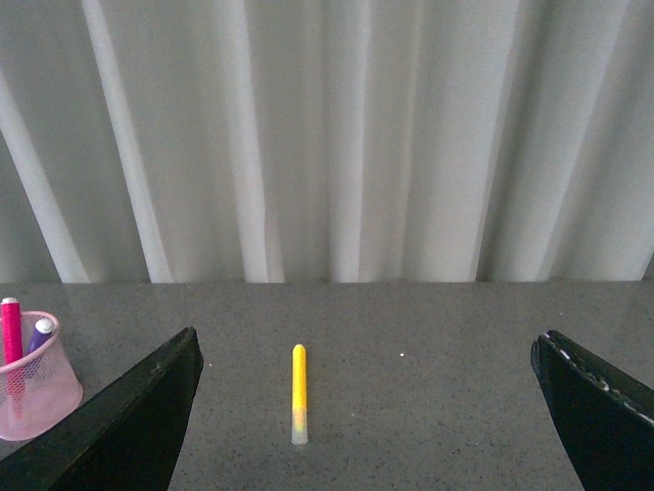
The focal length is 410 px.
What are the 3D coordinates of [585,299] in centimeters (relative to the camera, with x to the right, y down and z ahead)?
(38.6, 7.3, 60.5)

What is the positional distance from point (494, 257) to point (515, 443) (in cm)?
35.0

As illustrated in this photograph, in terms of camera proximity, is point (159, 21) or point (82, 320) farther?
point (82, 320)

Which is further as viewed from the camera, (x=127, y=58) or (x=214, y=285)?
(x=214, y=285)

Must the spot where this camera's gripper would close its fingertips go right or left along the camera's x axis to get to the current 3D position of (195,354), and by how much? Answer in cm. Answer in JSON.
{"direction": "left", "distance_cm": 4.0}

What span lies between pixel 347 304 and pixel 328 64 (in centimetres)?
33.1

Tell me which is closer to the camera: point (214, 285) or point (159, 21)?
point (159, 21)

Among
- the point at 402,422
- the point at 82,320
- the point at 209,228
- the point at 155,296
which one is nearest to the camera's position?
the point at 402,422

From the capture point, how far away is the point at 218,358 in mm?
501

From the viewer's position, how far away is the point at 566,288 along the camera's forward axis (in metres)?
0.630

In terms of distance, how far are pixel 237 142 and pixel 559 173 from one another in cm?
44.0

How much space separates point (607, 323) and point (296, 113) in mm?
520

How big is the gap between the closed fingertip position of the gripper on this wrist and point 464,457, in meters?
0.351

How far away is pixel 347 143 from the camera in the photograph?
1.796 ft

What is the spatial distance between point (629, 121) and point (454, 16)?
28.7 centimetres

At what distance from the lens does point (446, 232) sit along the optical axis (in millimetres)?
621

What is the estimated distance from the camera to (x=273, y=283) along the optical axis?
0.651 metres

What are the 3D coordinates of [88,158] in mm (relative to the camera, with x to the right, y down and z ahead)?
(-355, -138, 600)

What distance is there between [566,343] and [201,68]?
1.874ft

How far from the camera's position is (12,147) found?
1.754ft

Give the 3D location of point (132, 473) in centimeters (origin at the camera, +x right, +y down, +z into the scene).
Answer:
(-3.5, 4.0, 7.2)

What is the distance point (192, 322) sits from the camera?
0.564 meters

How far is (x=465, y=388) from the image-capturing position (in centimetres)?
45.4

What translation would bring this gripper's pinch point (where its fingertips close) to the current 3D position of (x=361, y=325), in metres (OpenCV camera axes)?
(0.038, 0.080, 0.454)

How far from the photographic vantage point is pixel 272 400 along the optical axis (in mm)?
442

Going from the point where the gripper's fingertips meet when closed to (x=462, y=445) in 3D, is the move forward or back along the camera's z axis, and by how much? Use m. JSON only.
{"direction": "forward", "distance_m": 0.292}

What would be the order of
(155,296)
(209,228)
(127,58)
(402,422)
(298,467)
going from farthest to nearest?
(209,228)
(155,296)
(127,58)
(402,422)
(298,467)
